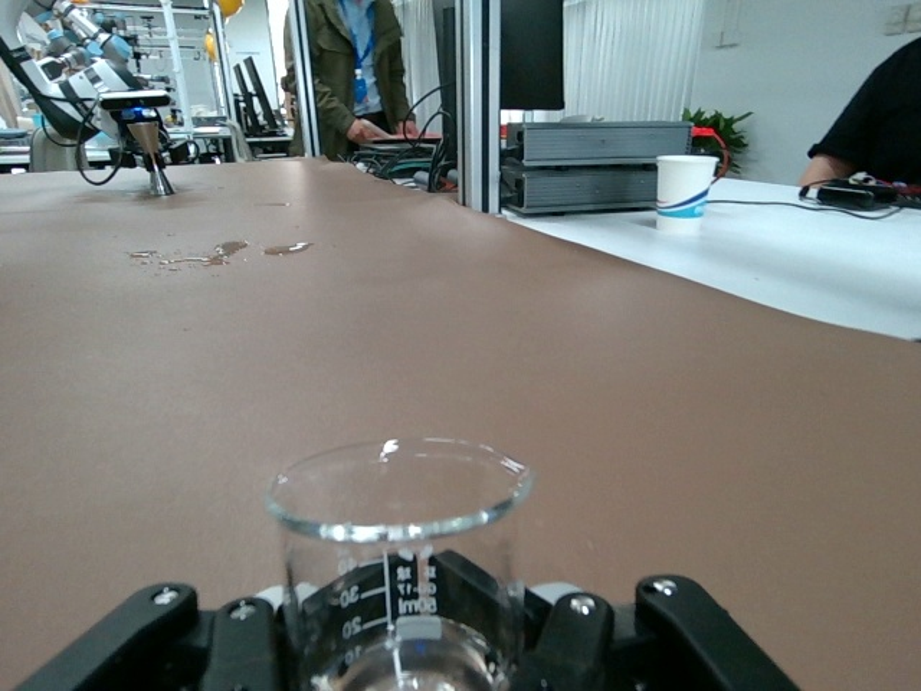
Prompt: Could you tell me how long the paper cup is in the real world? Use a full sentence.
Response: The actual length of the paper cup is close to 8.7 cm.

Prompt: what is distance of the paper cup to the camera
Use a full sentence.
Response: As far as I can tell, the paper cup is 64.2 cm from the camera.

